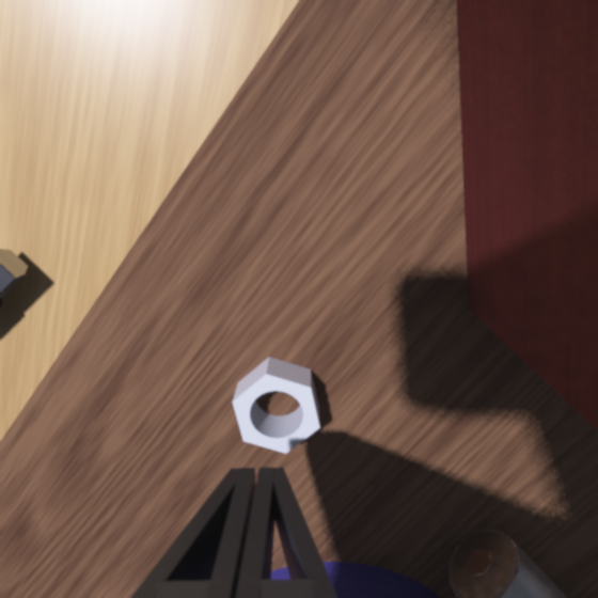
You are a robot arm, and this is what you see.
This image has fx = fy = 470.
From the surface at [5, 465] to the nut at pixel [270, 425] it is 3.0 inches.
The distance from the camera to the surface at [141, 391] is 4.9 inches.
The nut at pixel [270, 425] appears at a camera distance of 4.7 inches.
